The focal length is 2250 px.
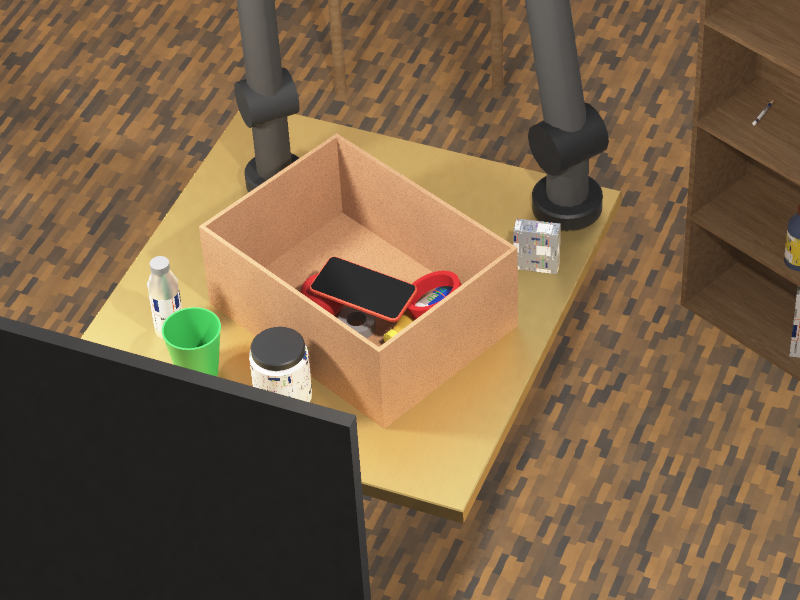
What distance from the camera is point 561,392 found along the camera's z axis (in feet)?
15.550

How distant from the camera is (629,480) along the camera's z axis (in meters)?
4.562

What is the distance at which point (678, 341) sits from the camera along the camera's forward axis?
4.831 metres

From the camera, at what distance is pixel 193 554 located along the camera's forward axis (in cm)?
298.1

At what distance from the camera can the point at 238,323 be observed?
11.807 feet

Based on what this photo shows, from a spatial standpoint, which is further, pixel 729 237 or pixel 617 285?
pixel 617 285

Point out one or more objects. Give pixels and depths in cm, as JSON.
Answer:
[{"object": "bottle", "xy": [162, 292], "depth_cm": 350.8}, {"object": "box", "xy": [537, 245], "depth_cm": 361.3}]

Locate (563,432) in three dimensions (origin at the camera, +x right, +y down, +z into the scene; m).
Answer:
(0.339, 0.274, 4.660)

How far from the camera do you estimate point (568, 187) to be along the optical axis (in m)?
3.681

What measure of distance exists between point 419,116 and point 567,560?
54.56 inches

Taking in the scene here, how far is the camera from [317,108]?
17.806ft

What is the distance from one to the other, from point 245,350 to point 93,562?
0.572m

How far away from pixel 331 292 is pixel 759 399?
4.838 feet

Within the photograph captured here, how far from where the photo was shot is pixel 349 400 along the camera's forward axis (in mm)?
3461

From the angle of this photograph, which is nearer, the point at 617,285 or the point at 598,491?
the point at 598,491

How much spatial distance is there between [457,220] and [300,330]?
30.5 centimetres

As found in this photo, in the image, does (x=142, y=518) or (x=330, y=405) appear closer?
(x=142, y=518)

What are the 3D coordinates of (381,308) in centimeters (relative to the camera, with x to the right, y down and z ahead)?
(-2.9, 1.3, 349.4)
